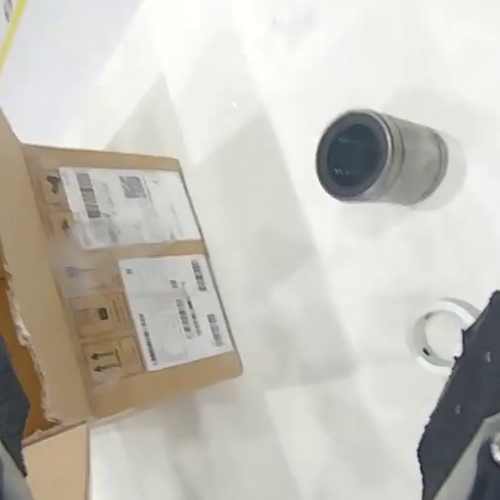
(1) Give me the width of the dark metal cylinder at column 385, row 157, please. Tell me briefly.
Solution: Width-wise, the dark metal cylinder at column 385, row 157 comes in at 2 inches.
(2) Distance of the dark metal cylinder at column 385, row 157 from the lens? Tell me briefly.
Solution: The camera is separated from the dark metal cylinder at column 385, row 157 by 10 inches.
